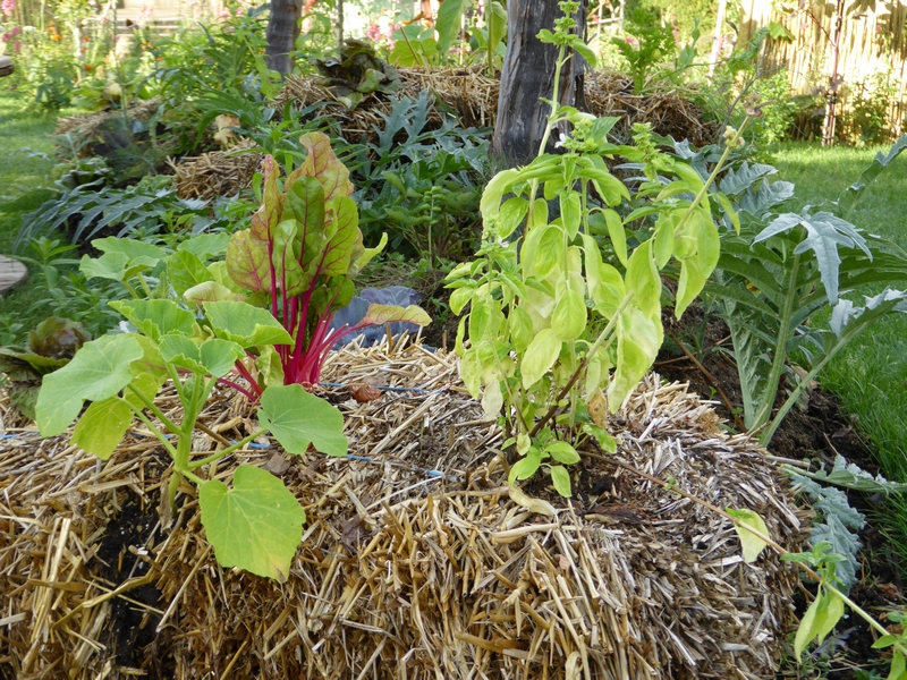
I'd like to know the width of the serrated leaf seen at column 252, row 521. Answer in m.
Approx. 0.115 m.
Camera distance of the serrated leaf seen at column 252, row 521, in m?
Approx. 1.101 m.
